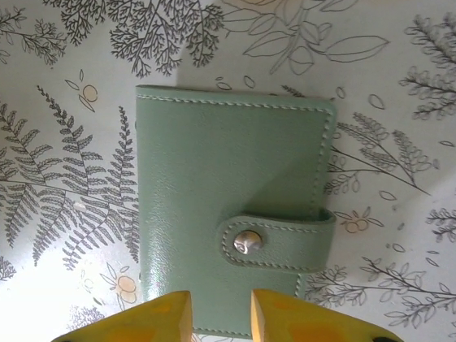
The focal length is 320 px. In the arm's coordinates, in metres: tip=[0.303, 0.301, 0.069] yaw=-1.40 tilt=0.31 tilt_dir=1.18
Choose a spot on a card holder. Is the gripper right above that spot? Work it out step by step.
Card holder: pixel (236, 221)
Spot straight below the gripper: (241, 257)
Gap right in the picture ≈ -0.002 m
Gap up in the picture ≈ 0.014 m
Picture right, in the arm's axes = (cos(yaw), sin(yaw)) = (cos(-1.40), sin(-1.40)) = (0.170, -0.985)
Picture up, in the arm's axes = (-sin(yaw), cos(yaw)) = (0.985, 0.170)
Move = gap right * picture right + gap up * picture up = -0.002 * (0.170, -0.985) + 0.014 * (0.985, 0.170) = (0.013, 0.004) m
Target = tip + move = (0.303, 0.301) + (0.013, 0.004) = (0.316, 0.305) m
Length of the move = sqrt(0.013^2 + 0.004^2) = 0.014 m
Lined up (within 0.02 m)? 0.014 < 0.02, so yes
